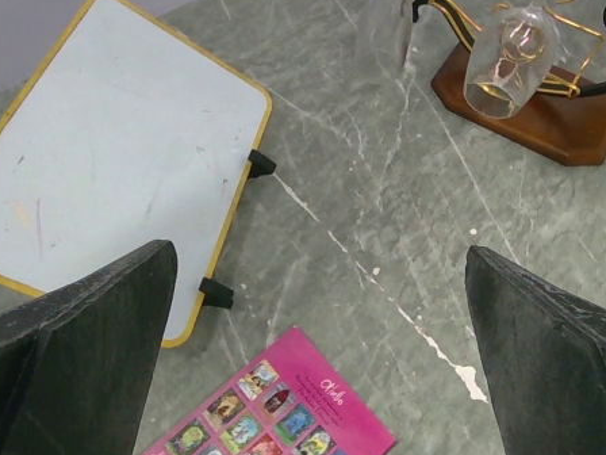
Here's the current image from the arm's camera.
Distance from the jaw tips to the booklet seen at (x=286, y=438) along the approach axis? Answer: about 0.041 m
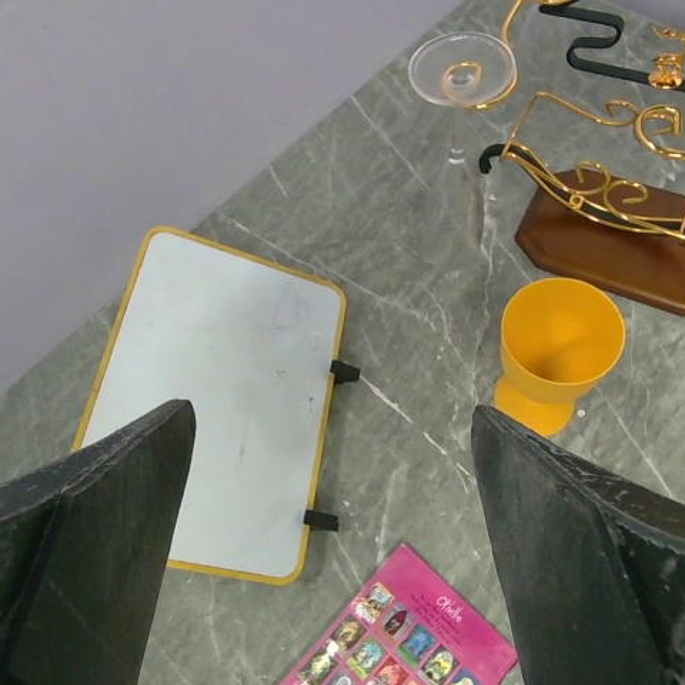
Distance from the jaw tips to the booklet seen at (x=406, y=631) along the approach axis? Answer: about 0.039 m
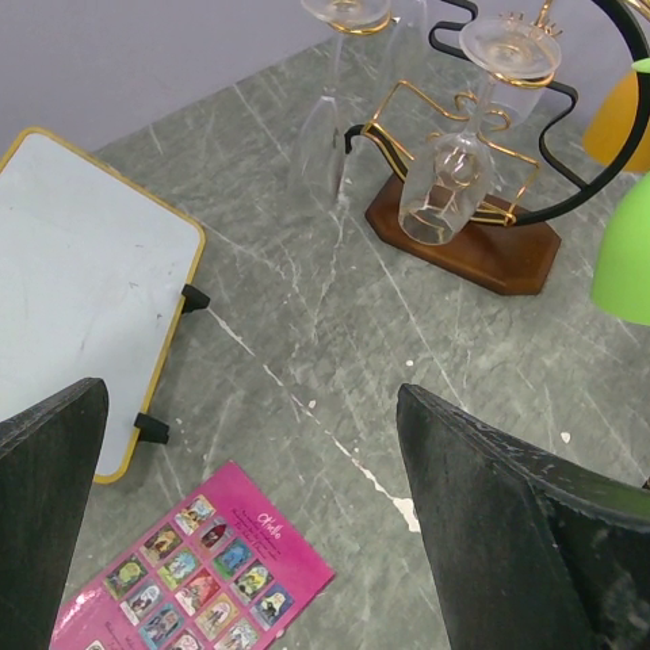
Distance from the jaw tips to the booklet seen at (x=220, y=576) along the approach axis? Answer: about 0.040 m
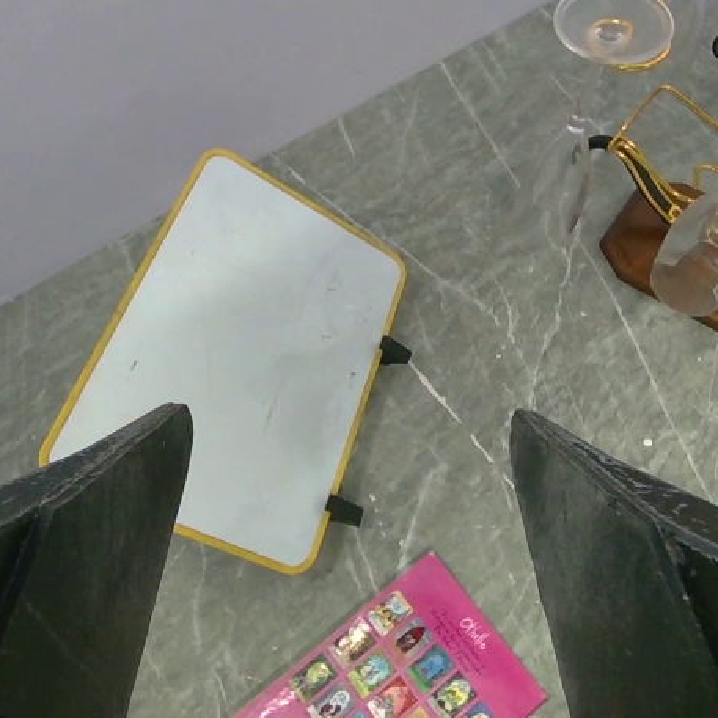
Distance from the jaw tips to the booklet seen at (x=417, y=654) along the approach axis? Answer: about 0.036 m
